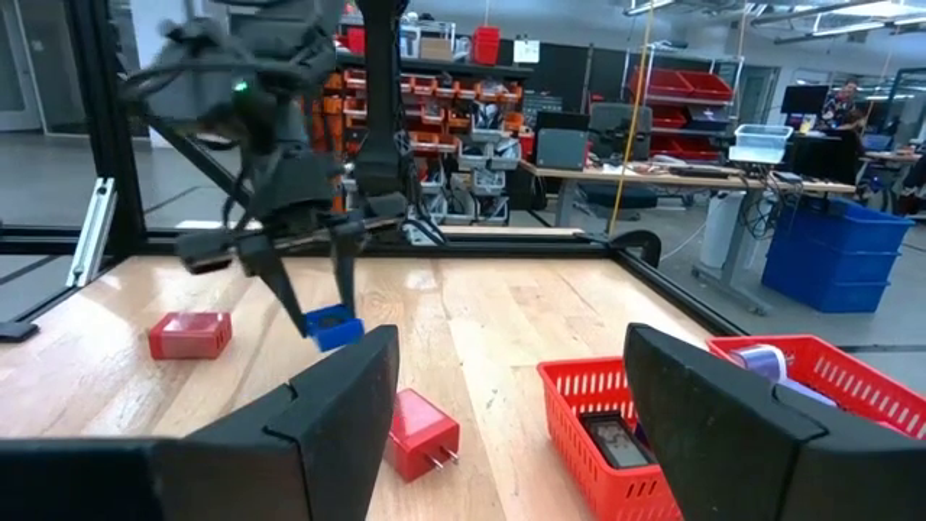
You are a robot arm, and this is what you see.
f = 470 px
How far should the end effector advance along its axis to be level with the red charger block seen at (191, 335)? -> 27cm.
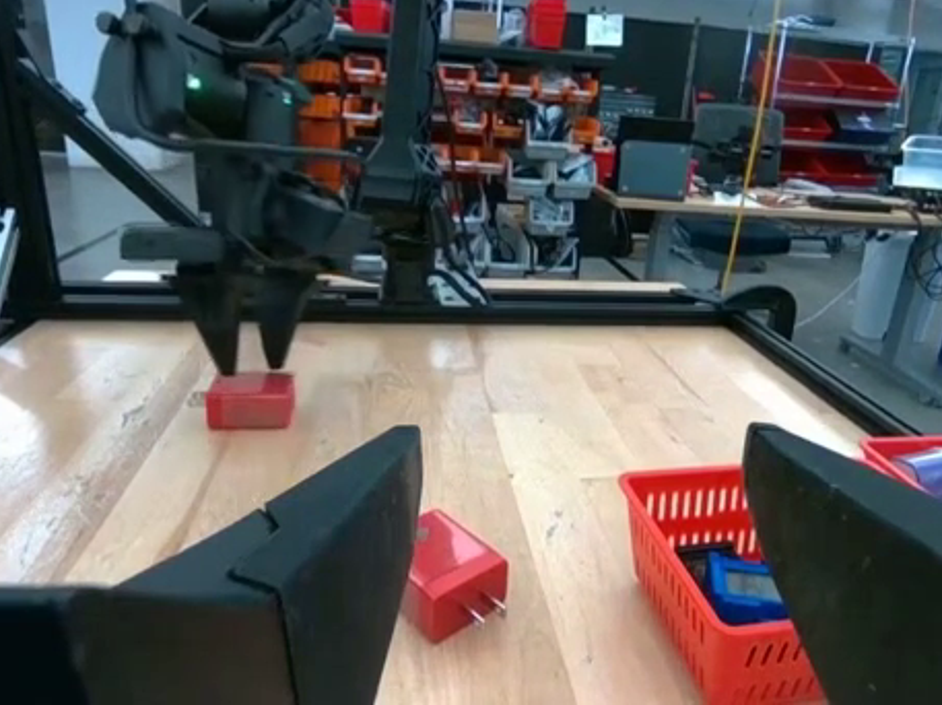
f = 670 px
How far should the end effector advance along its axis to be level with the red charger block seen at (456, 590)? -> 15cm.
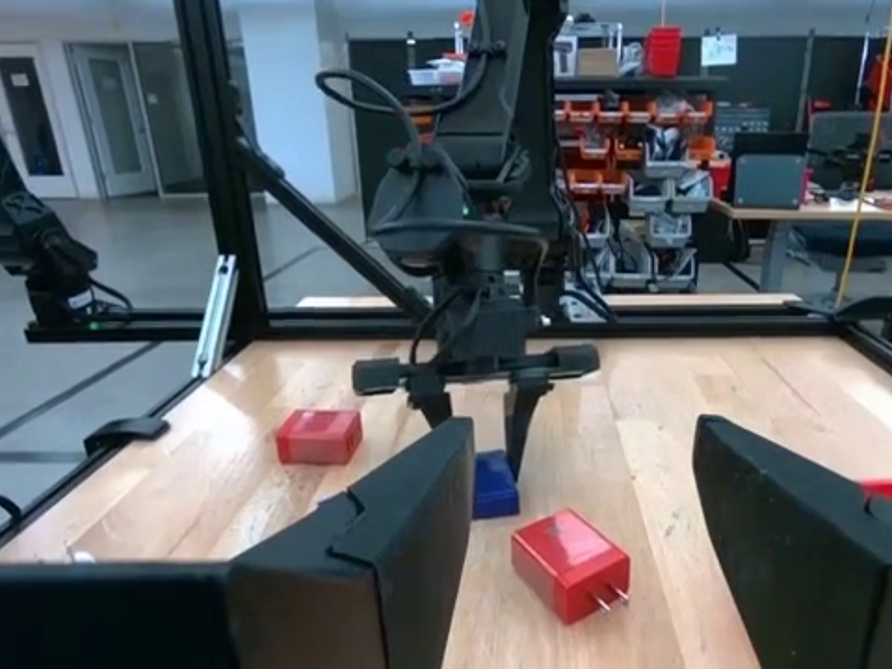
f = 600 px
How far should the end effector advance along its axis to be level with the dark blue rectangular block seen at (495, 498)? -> 26cm.
